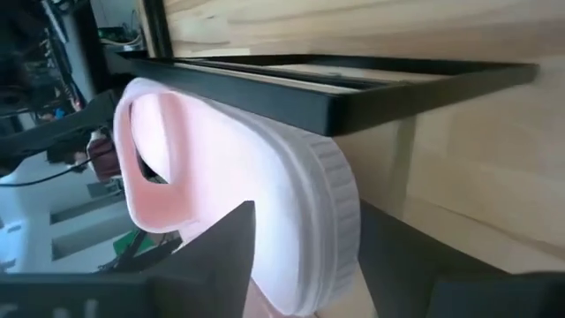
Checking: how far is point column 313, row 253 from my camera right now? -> approximately 9.6cm
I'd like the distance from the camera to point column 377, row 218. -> approximately 9.0cm
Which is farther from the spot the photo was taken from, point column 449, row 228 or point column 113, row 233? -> point column 113, row 233
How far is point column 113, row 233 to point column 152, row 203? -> approximately 449.4cm
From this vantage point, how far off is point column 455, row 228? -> approximately 23.5cm
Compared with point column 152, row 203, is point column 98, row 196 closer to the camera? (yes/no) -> no
